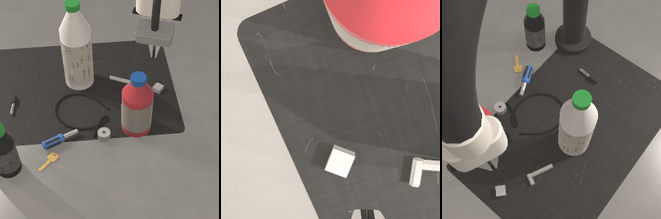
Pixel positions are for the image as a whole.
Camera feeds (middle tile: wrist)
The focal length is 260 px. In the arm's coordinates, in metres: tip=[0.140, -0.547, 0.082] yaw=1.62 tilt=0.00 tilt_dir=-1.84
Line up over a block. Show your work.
Block: pixel (340, 161)
Spot straight below the gripper: (356, 139)
Error right in the picture ≈ -0.014 m
Error up in the picture ≈ -0.016 m
Picture right, in the arm's axes = (cos(yaw), sin(yaw)) = (cos(1.62), sin(1.62)) = (-0.049, 0.999)
Picture up, in the arm's axes = (-sin(yaw), cos(yaw)) = (-0.999, -0.049)
Move = error right * picture right + error up * picture up = -0.014 * (-0.049, 0.999) + (-0.016) * (-0.999, -0.049) = (0.017, -0.013) m
Goal = tip + move = (0.140, -0.547) + (0.017, -0.013) = (0.157, -0.560) m
Distance to move = sqrt(0.017^2 + (-0.013)^2) = 0.021 m
Lined up already (within 0.02 m)? 0.021 >= 0.02, so no
